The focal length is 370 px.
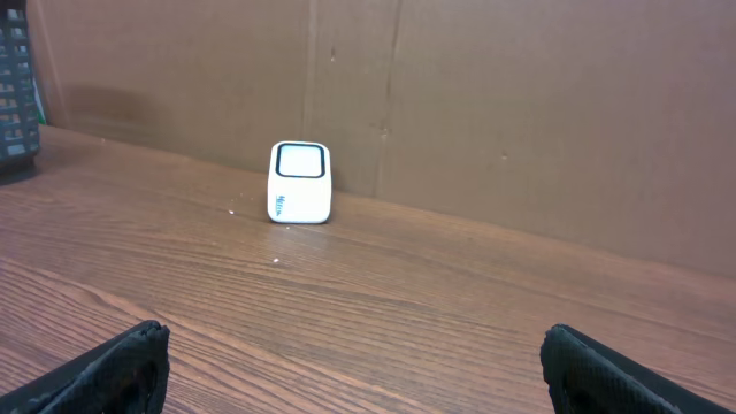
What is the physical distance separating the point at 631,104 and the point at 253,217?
0.54 metres

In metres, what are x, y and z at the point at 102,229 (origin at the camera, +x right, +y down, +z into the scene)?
(-0.335, 0.031, 0.473)

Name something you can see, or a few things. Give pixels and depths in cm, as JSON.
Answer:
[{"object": "scanner", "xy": [300, 182], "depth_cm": 52.8}]

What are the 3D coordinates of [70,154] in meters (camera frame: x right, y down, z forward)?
(-0.552, -0.095, 0.693)

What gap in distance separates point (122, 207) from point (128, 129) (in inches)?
13.88

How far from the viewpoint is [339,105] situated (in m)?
0.62

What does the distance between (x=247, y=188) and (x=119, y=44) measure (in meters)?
0.41

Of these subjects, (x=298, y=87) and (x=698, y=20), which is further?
(x=298, y=87)

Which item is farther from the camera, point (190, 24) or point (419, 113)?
point (190, 24)

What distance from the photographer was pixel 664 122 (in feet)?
1.60

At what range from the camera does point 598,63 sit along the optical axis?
1.599 feet

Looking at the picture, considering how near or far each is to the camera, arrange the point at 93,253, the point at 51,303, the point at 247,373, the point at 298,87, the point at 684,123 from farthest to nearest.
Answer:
1. the point at 298,87
2. the point at 684,123
3. the point at 93,253
4. the point at 51,303
5. the point at 247,373

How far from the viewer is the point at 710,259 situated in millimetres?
529

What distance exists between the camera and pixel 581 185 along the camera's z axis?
54.8 centimetres

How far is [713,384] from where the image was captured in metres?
0.35

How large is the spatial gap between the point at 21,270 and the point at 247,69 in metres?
0.43

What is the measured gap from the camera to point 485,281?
18.14 inches

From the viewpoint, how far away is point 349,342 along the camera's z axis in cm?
34.6
